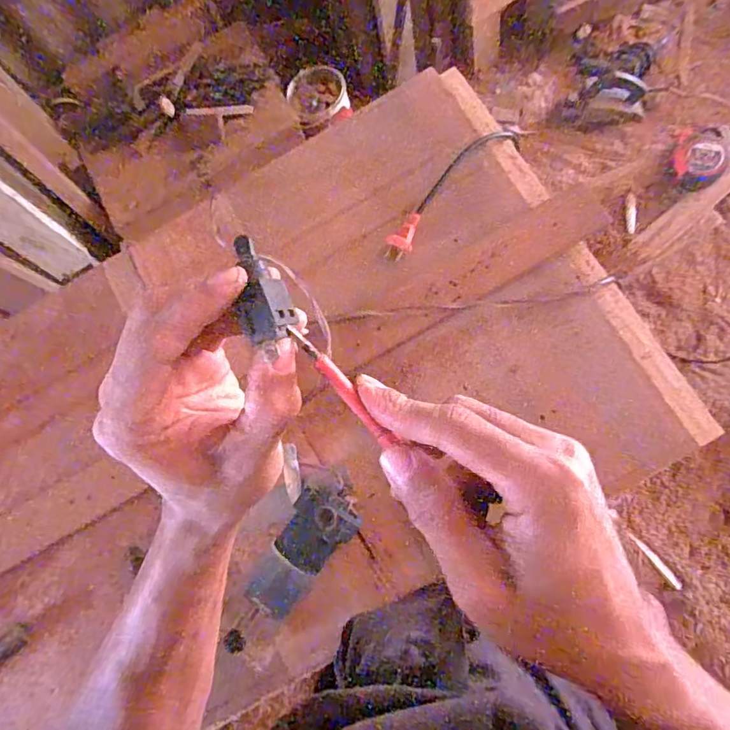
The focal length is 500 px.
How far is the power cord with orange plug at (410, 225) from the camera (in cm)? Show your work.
Edges: (384, 254), (515, 127)
Actual size ≈ 26.1 cm
Size in pixels = √((515 − 384)² + (254 − 127)²) = 182 px
Distance = focal length × actual size / size in pixels = 500 × 26.1 / 182 = 71.7 cm
